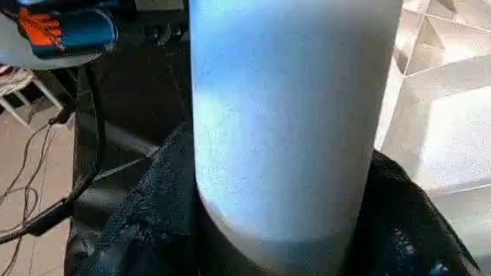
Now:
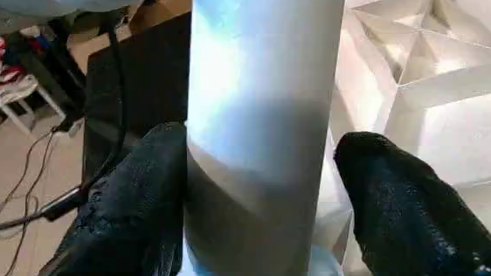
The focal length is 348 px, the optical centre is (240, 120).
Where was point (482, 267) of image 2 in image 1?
on the gripper
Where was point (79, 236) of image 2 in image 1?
on the gripper
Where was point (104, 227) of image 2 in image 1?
on the gripper
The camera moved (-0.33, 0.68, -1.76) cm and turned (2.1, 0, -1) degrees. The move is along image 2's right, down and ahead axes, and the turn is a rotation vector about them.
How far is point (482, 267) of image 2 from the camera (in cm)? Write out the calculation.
Match in image 1: it moves with the camera, so can't triangulate
Depth by eye: about 5.5 cm
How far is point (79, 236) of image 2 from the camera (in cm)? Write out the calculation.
Match in image 1: it moves with the camera, so can't triangulate
Depth by eye: about 6.4 cm
